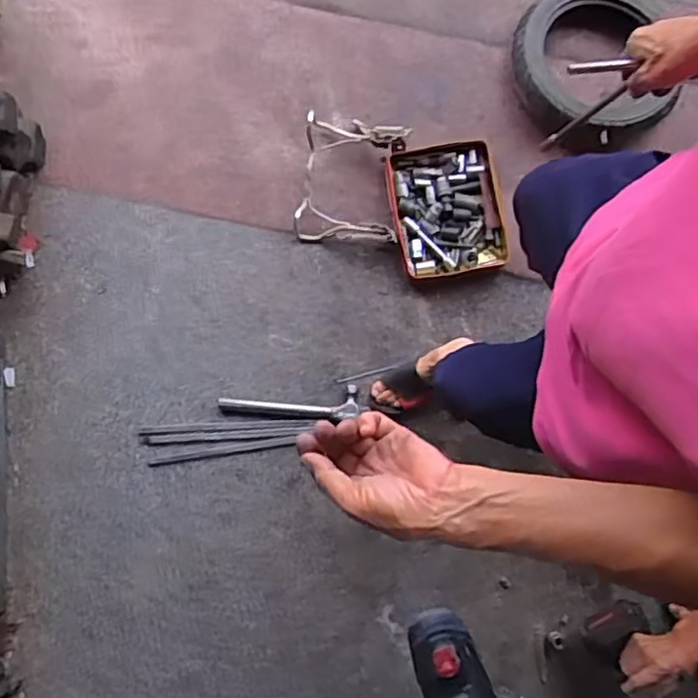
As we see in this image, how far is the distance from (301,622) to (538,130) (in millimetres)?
1193

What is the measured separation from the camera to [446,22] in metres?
1.560

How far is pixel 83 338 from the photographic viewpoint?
1.342 metres

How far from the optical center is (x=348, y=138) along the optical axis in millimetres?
1404

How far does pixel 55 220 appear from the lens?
1.370 m

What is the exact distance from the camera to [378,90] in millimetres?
1470

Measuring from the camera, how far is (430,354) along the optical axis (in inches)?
51.62

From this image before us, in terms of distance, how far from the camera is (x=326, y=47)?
1481mm

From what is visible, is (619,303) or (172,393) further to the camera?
(172,393)

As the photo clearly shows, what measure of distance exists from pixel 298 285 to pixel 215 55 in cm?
54.4

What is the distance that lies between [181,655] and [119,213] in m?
0.904

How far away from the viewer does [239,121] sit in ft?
4.716

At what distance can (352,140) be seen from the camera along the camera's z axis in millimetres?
1400

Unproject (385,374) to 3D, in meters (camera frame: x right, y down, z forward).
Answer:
(0.076, 0.054, 1.365)

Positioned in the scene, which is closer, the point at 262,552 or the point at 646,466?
the point at 646,466

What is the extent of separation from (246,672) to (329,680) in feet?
0.536

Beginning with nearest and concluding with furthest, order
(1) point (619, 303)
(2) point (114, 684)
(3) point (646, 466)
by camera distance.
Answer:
1. (1) point (619, 303)
2. (3) point (646, 466)
3. (2) point (114, 684)

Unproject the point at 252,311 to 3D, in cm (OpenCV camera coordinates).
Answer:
(-20.1, -7.9, 136.8)

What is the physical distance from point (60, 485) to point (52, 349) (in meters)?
0.274

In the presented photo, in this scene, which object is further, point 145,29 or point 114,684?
point 145,29

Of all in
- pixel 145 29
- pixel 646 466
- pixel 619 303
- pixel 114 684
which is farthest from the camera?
pixel 145 29

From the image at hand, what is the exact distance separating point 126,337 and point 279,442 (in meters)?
0.381

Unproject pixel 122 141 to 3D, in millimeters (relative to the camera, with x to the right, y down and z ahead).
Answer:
(-490, -448, 1414)
